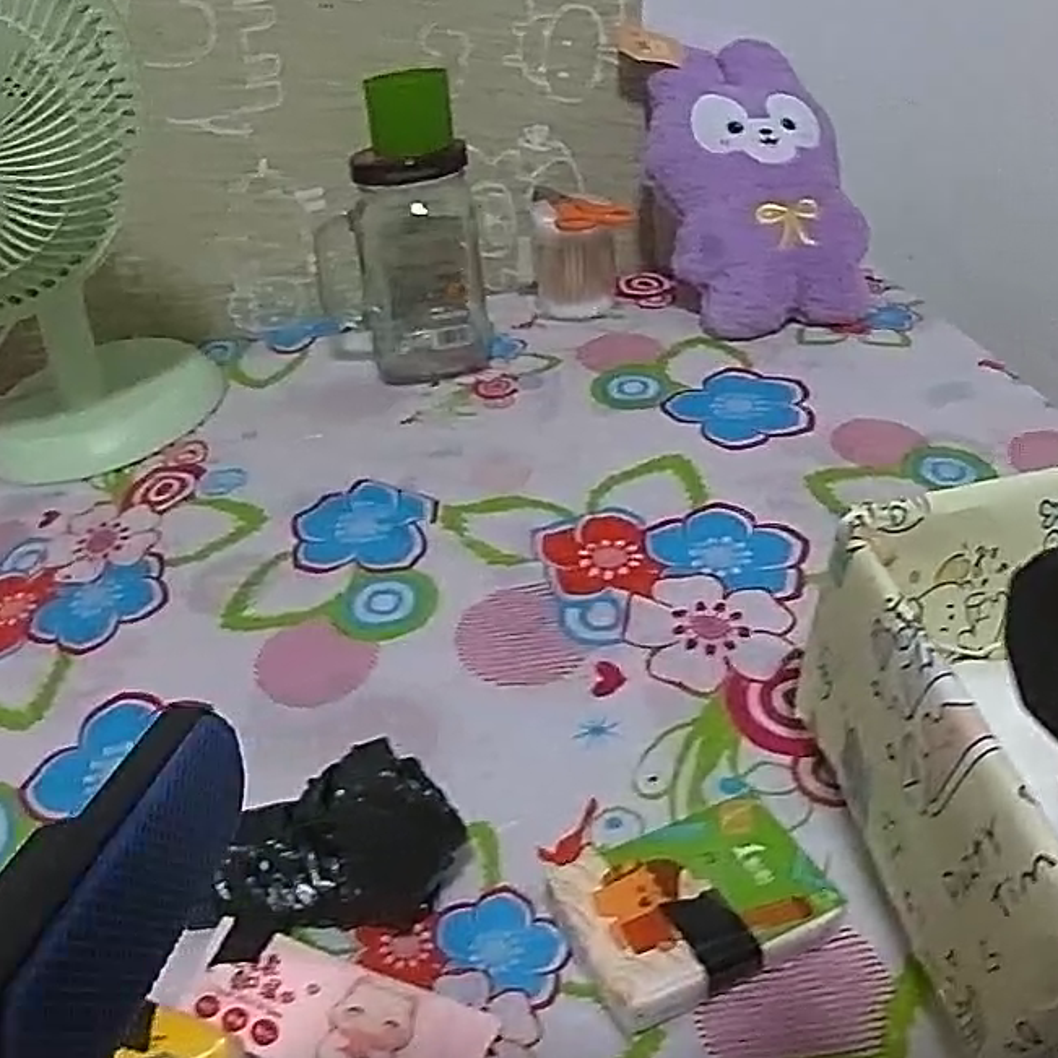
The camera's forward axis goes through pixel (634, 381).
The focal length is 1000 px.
Could you estimate the x, y, z coordinates of the pink packet relative to the camera? I'd like them in cm, and the axes are x right, y down, z forward.
(-6.9, 17.1, 23.2)
Where in 3D space is the purple plush rabbit, relative to the camera? Use the camera axes x right, y down, z forward and give the answer in cm.
(6.1, -18.2, 64.5)
